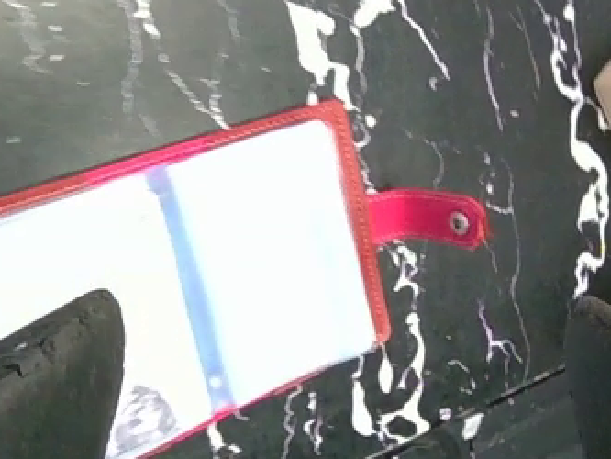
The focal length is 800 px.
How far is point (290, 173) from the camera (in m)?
0.294
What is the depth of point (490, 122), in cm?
35.8
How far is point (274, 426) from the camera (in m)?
0.319
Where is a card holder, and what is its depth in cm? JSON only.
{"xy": [230, 226], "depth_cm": 28.4}
